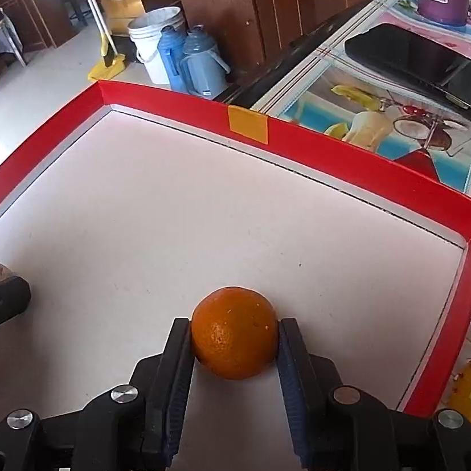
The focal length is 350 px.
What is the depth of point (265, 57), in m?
1.37
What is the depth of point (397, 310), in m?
0.12
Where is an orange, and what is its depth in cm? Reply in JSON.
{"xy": [234, 341], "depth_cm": 10.5}
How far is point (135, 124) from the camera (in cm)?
22.6
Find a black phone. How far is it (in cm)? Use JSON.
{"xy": [445, 84], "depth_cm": 20.0}
